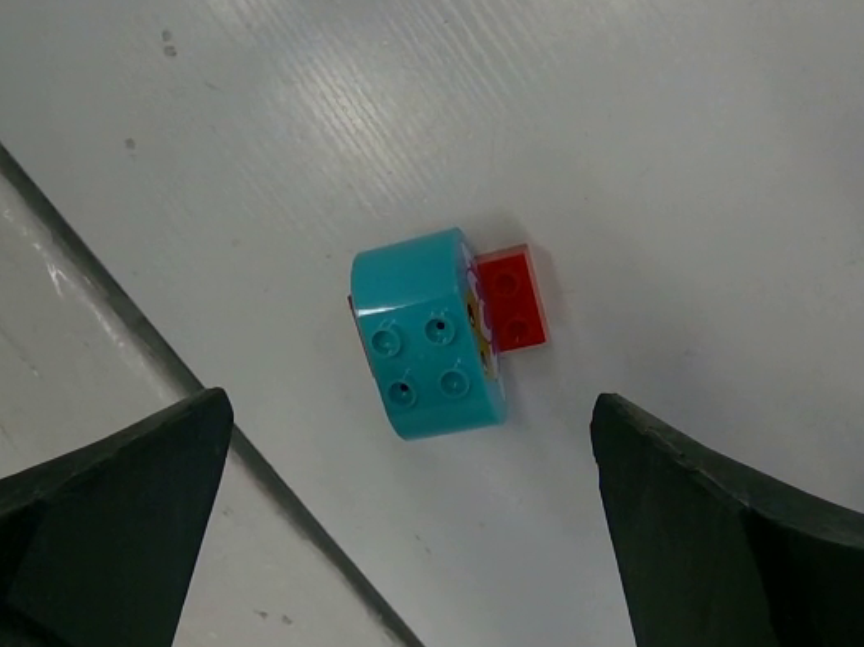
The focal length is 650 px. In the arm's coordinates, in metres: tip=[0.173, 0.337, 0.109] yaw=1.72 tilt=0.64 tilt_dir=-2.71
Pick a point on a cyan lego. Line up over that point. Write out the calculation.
Cyan lego: pixel (420, 305)
Spot straight below the gripper: (440, 356)
Gap right in the image: about -0.006 m
Gap up in the image: about 0.015 m
Image right, in the arm's axes = (cos(yaw), sin(yaw)) = (cos(1.72), sin(1.72)) = (-0.149, 0.989)
Image up, in the arm's axes = (-sin(yaw), cos(yaw)) = (-0.989, -0.149)
Move = gap right * image right + gap up * image up = -0.006 * (-0.149, 0.989) + 0.015 * (-0.989, -0.149) = (-0.014, -0.008) m
Goal = tip + move = (0.173, 0.337) + (-0.014, -0.008) = (0.159, 0.329) m
Length of the move = sqrt((-0.014)^2 + (-0.008)^2) = 0.016 m
Lined up before the move (within 0.02 m)? 0.016 < 0.02, so yes
